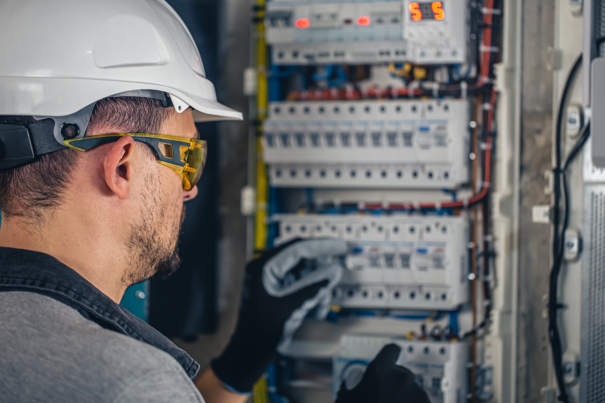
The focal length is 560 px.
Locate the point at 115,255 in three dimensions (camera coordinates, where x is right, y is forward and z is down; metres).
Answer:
(-0.40, 1.19, 0.11)

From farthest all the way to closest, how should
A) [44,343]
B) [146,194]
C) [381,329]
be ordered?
1. [381,329]
2. [146,194]
3. [44,343]

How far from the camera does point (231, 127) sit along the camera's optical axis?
2.61 meters

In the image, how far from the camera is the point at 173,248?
4.48ft

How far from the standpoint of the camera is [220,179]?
103 inches

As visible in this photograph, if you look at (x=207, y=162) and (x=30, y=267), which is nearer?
(x=30, y=267)

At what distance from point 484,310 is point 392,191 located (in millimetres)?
603

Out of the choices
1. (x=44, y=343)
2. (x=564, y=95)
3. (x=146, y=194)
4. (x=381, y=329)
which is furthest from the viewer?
(x=381, y=329)

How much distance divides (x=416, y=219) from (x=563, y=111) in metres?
0.66

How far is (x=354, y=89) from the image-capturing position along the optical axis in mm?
2399

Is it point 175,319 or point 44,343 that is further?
point 175,319

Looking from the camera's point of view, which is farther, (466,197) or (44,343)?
(466,197)

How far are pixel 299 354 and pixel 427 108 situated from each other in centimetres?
117

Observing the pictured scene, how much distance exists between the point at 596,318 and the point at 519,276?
298mm

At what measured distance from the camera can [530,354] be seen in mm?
2124

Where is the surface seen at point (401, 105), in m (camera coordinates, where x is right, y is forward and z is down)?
(0.39, 2.22, -0.38)

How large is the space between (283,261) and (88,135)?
40.7 inches

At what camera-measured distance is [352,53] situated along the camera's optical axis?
2248mm

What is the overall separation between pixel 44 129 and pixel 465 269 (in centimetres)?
163

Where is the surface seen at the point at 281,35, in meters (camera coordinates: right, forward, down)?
(-0.09, 2.30, -0.68)

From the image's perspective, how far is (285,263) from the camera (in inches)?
80.8

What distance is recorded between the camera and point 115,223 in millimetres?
1188

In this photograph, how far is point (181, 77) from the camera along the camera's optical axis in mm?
1340
